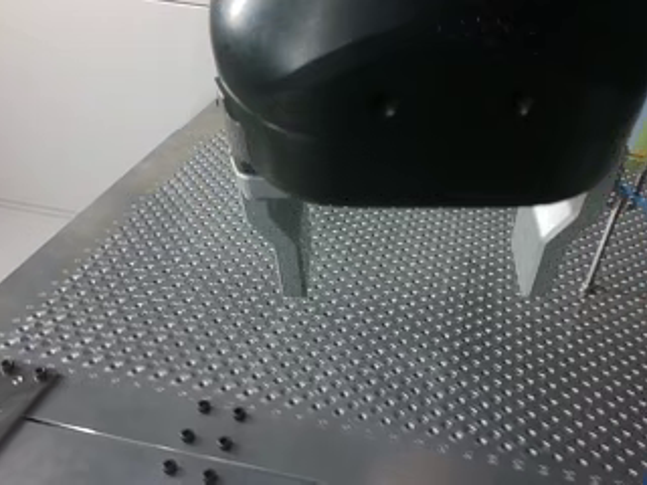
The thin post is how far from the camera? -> Close to 64.4 centimetres.
